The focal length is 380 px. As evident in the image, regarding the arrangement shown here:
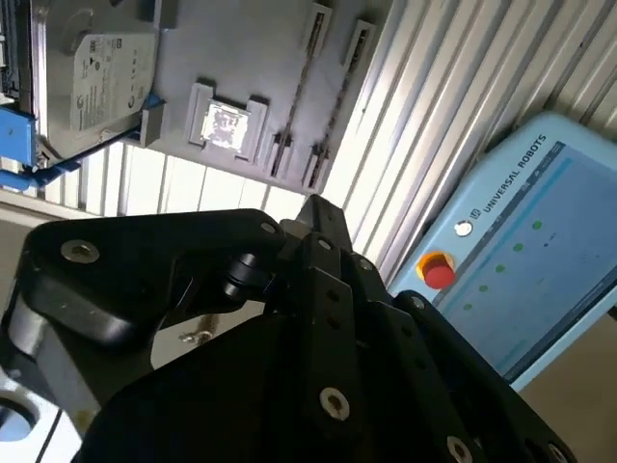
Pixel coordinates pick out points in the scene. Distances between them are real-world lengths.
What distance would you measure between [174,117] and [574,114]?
0.363m

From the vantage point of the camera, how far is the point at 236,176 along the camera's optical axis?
369mm

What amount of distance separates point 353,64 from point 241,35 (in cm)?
9.4

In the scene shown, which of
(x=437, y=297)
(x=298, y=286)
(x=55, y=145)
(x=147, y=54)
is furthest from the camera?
(x=437, y=297)

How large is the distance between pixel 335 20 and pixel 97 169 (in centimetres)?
26.1

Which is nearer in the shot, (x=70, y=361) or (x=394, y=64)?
(x=70, y=361)

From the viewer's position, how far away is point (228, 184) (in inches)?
14.92

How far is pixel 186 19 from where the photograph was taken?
302mm

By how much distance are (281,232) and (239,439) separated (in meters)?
0.069

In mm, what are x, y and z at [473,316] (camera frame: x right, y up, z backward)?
(184, -95, -419)

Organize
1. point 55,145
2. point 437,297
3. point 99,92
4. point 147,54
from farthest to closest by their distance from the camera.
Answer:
point 437,297, point 147,54, point 99,92, point 55,145

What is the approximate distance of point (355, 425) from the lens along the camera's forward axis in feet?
0.200

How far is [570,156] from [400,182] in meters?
0.148

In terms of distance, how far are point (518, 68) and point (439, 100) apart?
70 mm

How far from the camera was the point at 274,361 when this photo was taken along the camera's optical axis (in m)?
0.076

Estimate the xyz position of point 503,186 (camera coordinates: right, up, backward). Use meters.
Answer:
(0.177, 0.040, -0.343)

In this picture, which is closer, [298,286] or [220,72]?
[298,286]

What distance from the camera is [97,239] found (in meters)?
0.078

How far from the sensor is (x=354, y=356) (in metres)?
0.076

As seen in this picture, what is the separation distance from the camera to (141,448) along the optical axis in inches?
2.01

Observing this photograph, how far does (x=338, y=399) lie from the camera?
0.064 meters

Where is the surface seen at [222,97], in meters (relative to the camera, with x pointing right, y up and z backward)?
(-0.075, 0.116, -0.331)

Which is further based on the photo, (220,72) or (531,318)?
(531,318)
